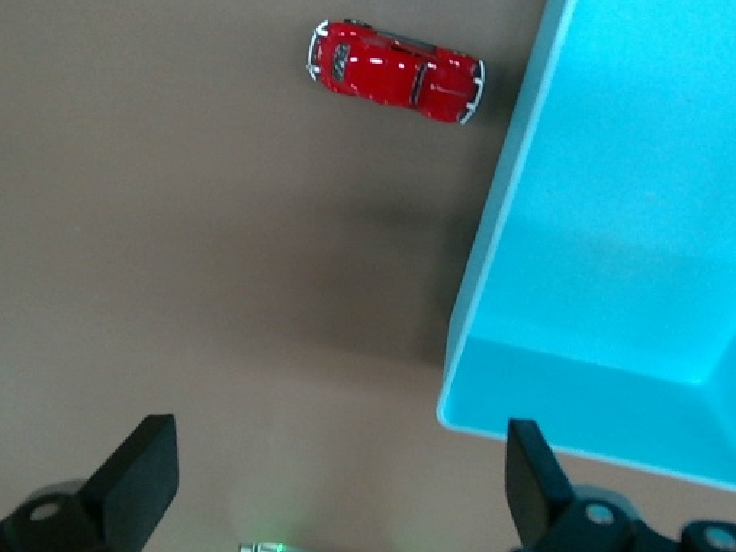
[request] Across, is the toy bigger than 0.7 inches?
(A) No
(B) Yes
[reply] B
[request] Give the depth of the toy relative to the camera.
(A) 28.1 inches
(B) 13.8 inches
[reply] B
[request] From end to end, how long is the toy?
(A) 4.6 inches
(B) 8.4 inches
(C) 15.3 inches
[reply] A
